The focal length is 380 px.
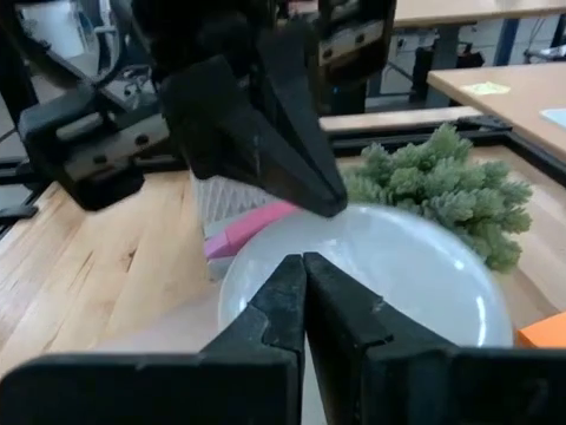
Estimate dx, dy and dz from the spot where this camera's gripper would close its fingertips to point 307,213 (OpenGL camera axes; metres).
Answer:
(0.004, 0.017, -0.051)

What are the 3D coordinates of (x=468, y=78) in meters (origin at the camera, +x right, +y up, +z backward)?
(0.443, 0.321, -0.930)

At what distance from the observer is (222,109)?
14.9 cm

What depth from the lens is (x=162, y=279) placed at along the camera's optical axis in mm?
382

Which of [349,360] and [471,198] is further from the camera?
[471,198]

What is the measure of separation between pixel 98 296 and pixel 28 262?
11.7 centimetres

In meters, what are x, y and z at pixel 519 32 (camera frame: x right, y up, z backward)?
(1.835, 1.399, -3.026)

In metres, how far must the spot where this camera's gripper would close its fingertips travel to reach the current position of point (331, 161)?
0.049

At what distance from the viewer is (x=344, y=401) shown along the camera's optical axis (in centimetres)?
6.9

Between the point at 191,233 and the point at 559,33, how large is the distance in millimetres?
3849

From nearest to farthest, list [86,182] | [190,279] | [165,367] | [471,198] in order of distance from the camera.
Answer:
[165,367]
[86,182]
[471,198]
[190,279]

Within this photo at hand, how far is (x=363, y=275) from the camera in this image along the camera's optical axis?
14.2cm

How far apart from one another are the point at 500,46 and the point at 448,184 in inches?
121.57

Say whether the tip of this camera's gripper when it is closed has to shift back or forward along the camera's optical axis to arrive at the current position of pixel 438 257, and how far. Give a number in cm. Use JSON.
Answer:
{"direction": "forward", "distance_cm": 3.5}

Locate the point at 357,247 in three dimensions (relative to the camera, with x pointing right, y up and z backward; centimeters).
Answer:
(2.9, -1.3, -15.0)

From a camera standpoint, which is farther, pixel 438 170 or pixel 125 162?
pixel 438 170

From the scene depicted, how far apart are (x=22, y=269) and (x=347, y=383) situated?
0.446 meters

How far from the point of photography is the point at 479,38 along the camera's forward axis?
2.941m

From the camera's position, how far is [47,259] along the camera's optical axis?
41.6cm

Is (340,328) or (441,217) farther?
(441,217)

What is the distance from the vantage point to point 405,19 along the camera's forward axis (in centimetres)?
164.7

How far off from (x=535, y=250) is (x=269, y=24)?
0.367 meters

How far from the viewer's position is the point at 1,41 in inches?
18.67

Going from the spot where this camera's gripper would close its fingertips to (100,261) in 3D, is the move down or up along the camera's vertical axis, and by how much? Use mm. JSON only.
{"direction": "down", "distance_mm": 36}

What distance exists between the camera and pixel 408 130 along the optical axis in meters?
0.623

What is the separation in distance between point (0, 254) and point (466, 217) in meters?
0.479

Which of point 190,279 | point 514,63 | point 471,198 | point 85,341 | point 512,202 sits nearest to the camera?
point 471,198
